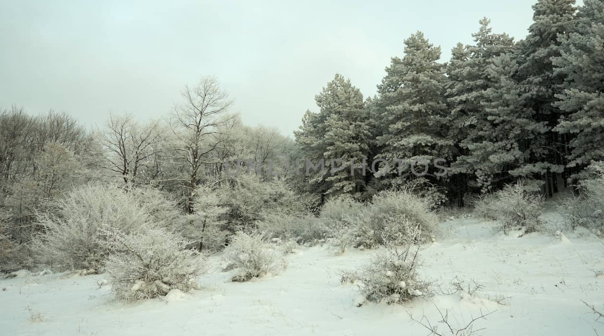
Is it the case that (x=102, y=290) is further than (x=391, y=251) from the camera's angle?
Yes

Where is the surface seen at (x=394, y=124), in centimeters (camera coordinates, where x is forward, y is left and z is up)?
(2316, -652, 305)

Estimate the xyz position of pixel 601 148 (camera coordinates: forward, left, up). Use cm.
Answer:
(1285, -1236, 78)

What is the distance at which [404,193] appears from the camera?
12.3m

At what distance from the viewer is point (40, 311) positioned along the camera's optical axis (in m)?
6.48

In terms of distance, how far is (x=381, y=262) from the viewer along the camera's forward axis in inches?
202

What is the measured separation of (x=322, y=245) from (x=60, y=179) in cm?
1759

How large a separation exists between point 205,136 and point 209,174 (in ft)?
22.5

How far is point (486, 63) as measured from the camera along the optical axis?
20.2 m

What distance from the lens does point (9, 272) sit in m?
16.3

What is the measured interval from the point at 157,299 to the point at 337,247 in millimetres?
6514

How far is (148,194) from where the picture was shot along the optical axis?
1969 cm

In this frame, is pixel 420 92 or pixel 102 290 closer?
pixel 102 290

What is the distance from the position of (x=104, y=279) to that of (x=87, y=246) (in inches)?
108

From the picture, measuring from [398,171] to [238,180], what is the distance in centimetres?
1190

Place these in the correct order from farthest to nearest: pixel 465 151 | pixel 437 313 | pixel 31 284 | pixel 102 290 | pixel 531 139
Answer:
pixel 465 151
pixel 531 139
pixel 31 284
pixel 102 290
pixel 437 313

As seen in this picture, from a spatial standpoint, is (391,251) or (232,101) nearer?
(391,251)

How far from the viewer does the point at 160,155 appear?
2841 cm

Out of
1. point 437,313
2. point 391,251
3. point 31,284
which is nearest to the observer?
point 437,313

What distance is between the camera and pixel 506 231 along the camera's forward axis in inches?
393

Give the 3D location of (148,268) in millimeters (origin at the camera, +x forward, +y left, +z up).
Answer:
(6515, 2757, -1825)

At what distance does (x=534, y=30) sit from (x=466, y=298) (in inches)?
752

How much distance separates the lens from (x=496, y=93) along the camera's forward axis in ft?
56.9
